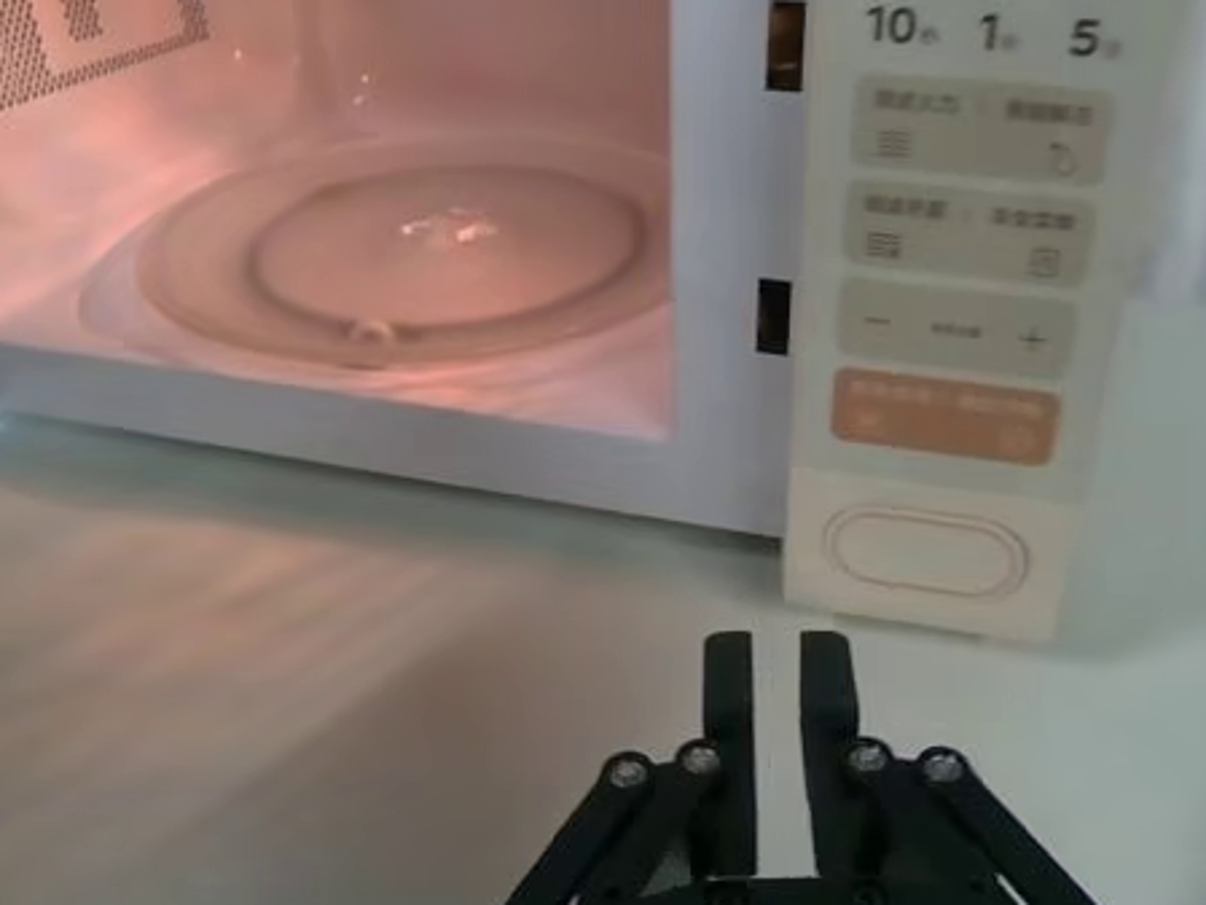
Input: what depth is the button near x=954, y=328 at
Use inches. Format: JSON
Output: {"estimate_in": 10.5}
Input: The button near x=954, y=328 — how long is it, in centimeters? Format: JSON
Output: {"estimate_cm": 5.8}
